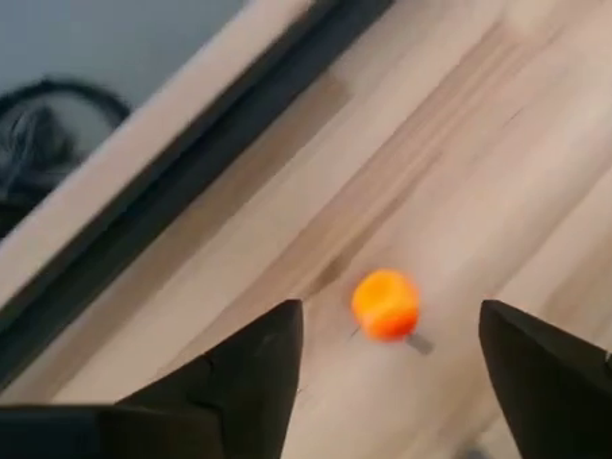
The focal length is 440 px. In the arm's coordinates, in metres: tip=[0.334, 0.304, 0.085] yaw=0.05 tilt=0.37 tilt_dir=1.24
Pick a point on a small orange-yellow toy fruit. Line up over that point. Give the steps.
Small orange-yellow toy fruit: pixel (385, 301)
Where the gripper would land: (352, 289)
Gap right in the image ≈ 0.012 m
Gap up in the image ≈ -0.005 m
Image right, in the arm's axes = (cos(yaw), sin(yaw)) = (cos(0.05), sin(0.05)) = (0.999, 0.050)
Image up, in the arm's axes = (-sin(yaw), cos(yaw)) = (-0.050, 0.999)
Move = gap right · image right + gap up · image up = 0.012 · (0.999, 0.050) + (-0.005) · (-0.050, 0.999) = (0.012, -0.004) m
New position = tip + move = (0.334, 0.304) + (0.012, -0.004) = (0.346, 0.300) m
Length of the move = √(0.012² + (-0.004)²) = 0.013 m
Lined up already (within 0.02 m)? 0.013 < 0.02, so yes
